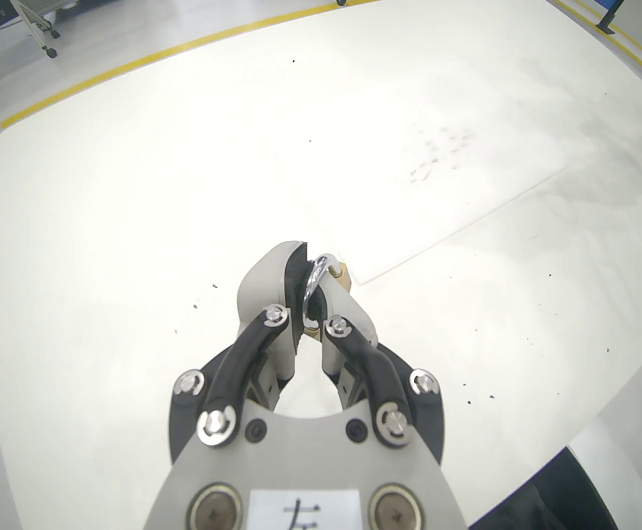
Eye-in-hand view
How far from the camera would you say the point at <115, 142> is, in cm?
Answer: about 25.9 cm
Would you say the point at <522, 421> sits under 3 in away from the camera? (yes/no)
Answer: no
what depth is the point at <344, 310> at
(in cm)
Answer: about 9.4 cm
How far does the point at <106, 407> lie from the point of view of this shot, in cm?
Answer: about 18.2 cm
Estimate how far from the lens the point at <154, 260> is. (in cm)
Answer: about 21.8 cm
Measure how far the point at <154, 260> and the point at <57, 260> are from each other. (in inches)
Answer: about 4.0 in
